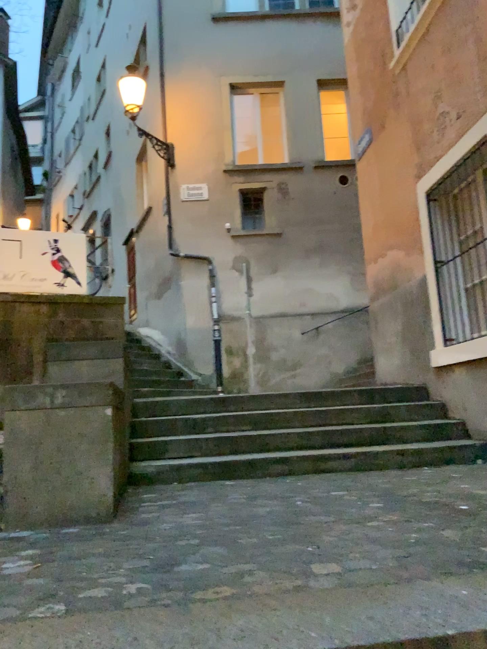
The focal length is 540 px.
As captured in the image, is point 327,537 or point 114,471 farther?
point 114,471

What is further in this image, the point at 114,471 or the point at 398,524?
the point at 114,471

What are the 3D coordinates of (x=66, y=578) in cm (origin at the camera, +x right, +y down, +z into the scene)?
(-54, 79, 164)

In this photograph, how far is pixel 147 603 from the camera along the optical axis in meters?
1.39

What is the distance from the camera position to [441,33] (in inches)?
180

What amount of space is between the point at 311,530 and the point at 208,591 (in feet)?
2.43

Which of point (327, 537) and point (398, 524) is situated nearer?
point (327, 537)

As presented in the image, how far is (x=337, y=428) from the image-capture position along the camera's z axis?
439 centimetres

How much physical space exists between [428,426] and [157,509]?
2597 millimetres

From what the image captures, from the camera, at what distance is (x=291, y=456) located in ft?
13.2

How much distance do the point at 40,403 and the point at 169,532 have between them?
2.94 feet

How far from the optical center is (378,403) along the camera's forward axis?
4781 mm

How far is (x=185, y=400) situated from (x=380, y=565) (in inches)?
135

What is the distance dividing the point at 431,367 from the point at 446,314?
50cm

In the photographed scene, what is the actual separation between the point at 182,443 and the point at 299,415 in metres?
1.04

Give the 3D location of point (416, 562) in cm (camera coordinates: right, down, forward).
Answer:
(52, 73, 160)

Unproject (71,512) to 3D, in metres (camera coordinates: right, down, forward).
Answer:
(-0.79, 0.89, 2.48)

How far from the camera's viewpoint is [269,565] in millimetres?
1640

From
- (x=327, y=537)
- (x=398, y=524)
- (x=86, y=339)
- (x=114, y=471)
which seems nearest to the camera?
(x=327, y=537)

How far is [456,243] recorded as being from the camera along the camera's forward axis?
183 inches

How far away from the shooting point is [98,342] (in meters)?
3.87

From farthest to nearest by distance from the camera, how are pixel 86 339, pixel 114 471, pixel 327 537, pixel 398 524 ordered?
1. pixel 86 339
2. pixel 114 471
3. pixel 398 524
4. pixel 327 537

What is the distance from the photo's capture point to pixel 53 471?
2.51 m
